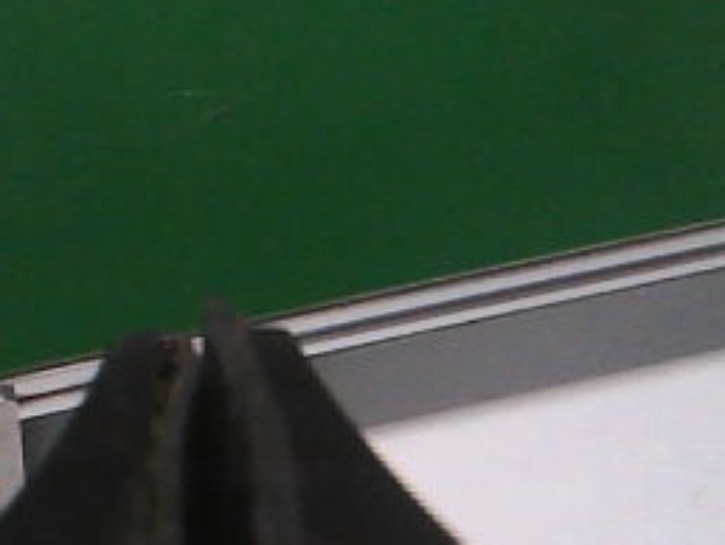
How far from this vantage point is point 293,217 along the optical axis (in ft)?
1.086

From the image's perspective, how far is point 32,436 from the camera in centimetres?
32.9

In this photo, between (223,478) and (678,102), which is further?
(678,102)

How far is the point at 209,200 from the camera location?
0.331m

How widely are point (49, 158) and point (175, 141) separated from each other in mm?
32

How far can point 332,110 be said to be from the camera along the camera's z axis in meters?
0.349

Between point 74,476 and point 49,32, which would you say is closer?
point 74,476

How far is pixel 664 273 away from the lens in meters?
0.354

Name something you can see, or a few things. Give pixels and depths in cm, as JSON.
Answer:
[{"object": "green conveyor belt", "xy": [223, 85], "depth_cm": 34.9}]

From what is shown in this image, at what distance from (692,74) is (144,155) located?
14.4cm

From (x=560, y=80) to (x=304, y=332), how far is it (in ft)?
0.324

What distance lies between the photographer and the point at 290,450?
0.320 ft

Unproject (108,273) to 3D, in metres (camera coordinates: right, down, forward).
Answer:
(-0.059, 0.001, 0.317)

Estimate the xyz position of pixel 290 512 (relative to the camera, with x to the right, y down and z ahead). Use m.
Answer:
(-0.005, 0.015, 0.089)

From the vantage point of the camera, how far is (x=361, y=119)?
1.144 ft

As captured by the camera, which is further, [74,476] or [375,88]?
[375,88]

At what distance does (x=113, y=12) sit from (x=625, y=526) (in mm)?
188

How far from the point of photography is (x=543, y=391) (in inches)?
15.61
